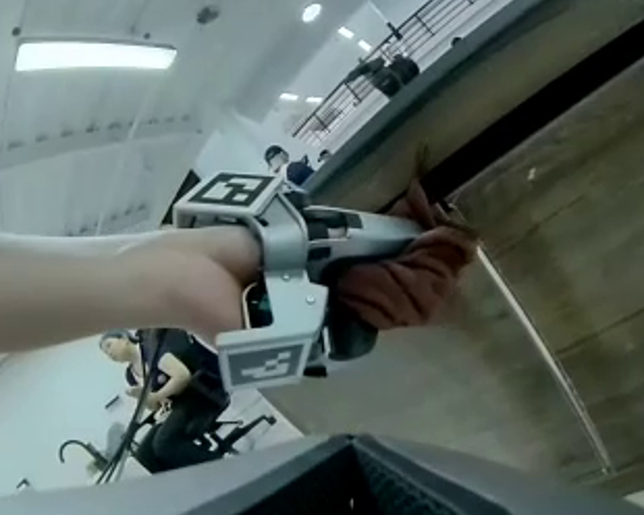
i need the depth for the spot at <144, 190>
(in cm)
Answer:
About 388.7 cm
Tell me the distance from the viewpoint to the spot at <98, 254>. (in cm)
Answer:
About 16.4 cm
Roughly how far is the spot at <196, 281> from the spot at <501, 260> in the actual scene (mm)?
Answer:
About 248 mm
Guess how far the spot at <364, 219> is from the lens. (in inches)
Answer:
About 8.9 in
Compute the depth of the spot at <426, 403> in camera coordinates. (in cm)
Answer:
About 34.8 cm
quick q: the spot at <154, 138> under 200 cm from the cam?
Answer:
No
